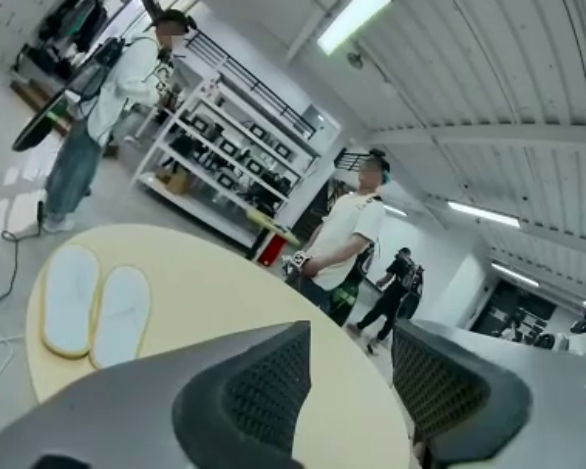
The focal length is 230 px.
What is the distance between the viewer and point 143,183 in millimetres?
3184

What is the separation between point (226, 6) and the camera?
271.5cm

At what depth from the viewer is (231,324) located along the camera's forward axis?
65.3 centimetres

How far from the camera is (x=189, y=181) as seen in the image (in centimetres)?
330.1

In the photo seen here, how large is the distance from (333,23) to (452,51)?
112.8 cm

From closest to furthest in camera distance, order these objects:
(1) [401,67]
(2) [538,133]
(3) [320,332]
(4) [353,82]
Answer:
(3) [320,332], (2) [538,133], (1) [401,67], (4) [353,82]

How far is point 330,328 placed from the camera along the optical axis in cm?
96.9

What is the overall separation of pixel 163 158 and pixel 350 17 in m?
3.31

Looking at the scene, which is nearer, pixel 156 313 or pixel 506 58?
pixel 156 313

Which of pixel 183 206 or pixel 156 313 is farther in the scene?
pixel 183 206

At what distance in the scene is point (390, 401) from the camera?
63.8 centimetres

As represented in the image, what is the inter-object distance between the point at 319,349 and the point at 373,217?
3.040 feet

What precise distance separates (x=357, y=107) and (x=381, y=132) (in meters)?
0.60

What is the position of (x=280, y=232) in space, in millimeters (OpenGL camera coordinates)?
(-133, 15, -2531)

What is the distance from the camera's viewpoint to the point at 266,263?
3.65m

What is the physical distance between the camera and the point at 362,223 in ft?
4.65

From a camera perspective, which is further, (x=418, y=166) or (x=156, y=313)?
(x=418, y=166)

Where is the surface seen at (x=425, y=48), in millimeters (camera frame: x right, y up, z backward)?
(1158, 1752, -1531)

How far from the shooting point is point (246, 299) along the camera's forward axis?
814mm

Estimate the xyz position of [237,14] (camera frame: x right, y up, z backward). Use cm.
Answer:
(-108.1, 332.1, -279.5)

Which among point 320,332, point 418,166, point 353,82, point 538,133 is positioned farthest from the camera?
point 418,166

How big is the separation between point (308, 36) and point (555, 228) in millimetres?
4475

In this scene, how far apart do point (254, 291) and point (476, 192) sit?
155.77 inches
